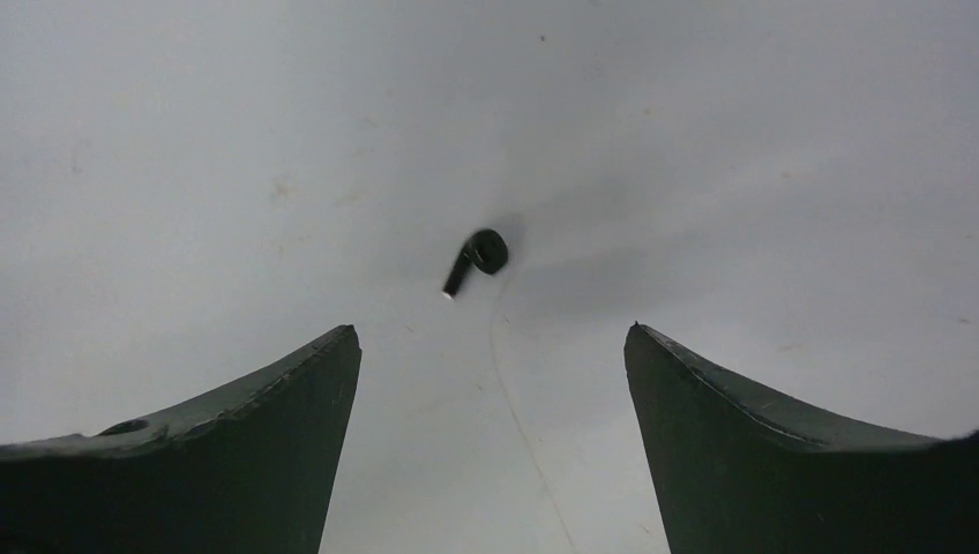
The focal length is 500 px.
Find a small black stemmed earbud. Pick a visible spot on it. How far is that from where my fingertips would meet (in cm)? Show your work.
Where the fingertips would meet: at (491, 336), depth ≈ 14.9 cm
Small black stemmed earbud: at (484, 253), depth ≈ 20.1 cm
Forward = object depth - fingertip depth = 20.1 - 14.9 = 5.2 cm
Right of the fingertips ≈ -0.3 cm
Down from the fingertips ≈ -2.8 cm
Straight-line distance = √(forward² + right² + down²) = √(5.2² + (-0.3)² + (-2.8)²) = 5.9 cm
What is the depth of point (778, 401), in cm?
8.8
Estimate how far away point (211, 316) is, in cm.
20.6
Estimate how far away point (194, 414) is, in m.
0.08
